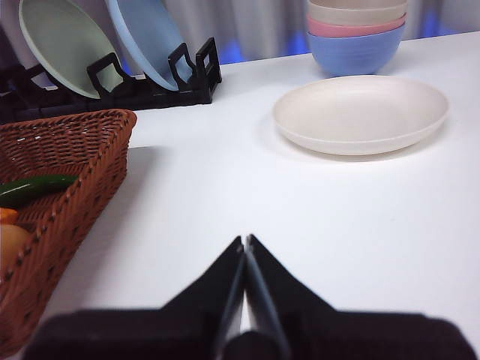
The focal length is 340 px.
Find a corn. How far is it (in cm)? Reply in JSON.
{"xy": [6, 216], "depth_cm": 29.4}
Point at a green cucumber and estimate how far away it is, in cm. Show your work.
Pixel: (33, 189)
Edge pixels: (35, 176), (40, 197)
Size in the image = sqrt((40 - 35)**2 + (197 - 176)**2) = 22 px
Physical size ~ 2.3 cm
Distance from the camera = focal length * physical size / size in the image = 340 * 2.3 / 22 = 35.5 cm
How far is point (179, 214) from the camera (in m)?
0.33
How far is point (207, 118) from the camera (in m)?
0.52
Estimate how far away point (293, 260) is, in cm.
25.9
